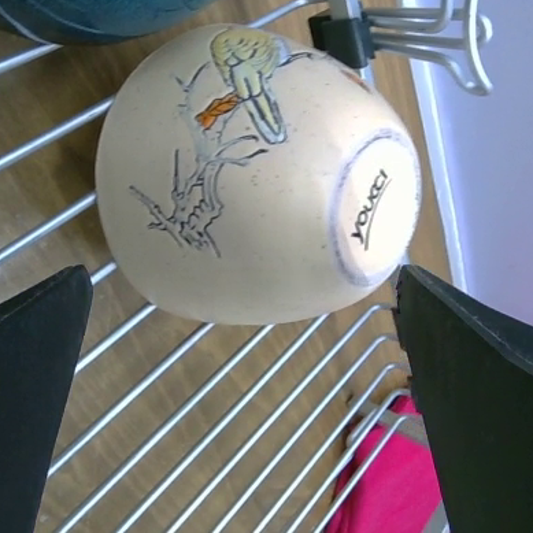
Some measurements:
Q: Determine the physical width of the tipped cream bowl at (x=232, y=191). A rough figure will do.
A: 10 cm.
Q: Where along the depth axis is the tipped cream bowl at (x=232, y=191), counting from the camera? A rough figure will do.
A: 14 cm.
